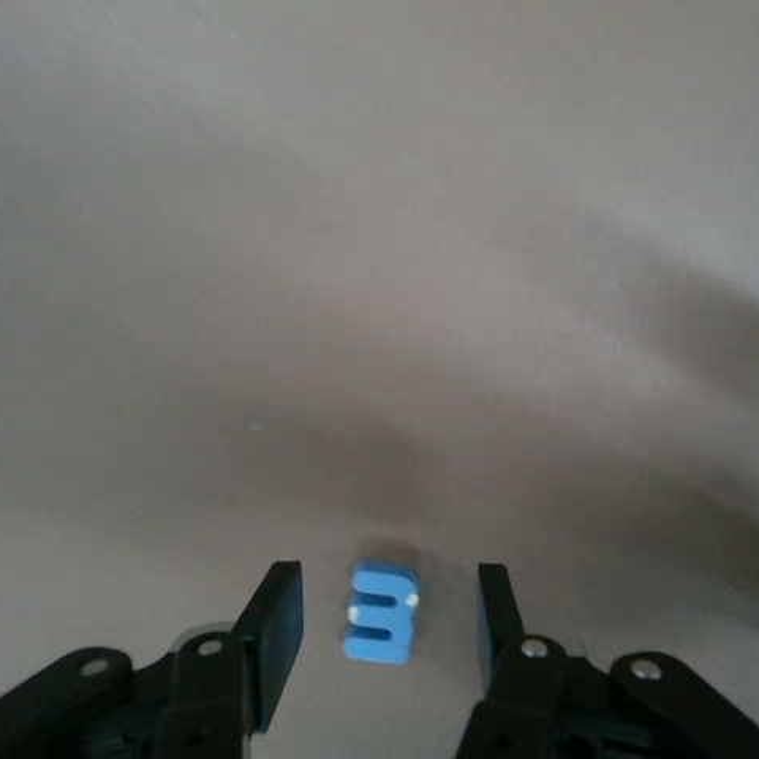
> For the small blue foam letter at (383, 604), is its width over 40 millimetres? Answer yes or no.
No.
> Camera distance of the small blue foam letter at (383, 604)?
The camera is 0.217 metres from the small blue foam letter at (383, 604).
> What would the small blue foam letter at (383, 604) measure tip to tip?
Roughly 0.037 metres.
